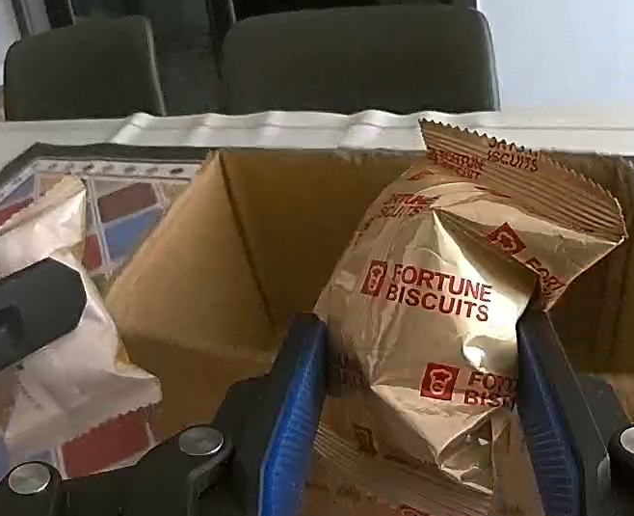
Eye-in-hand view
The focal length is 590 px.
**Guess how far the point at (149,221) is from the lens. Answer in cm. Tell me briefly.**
Along the camera's viewing axis, the point at (149,221) is 59.3 cm out.

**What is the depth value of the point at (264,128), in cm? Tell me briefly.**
The point at (264,128) has a depth from the camera of 72.2 cm.

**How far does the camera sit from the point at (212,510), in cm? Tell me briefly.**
The point at (212,510) is at a depth of 7.3 cm.

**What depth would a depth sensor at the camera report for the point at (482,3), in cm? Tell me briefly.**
Measured from the camera, the point at (482,3) is 126.1 cm away.

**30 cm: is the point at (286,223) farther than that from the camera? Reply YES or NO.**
YES.

